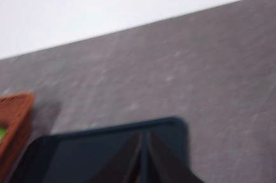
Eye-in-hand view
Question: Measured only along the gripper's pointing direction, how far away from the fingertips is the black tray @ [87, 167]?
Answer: 9.0in along the approach axis.

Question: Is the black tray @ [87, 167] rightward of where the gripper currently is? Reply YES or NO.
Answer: NO

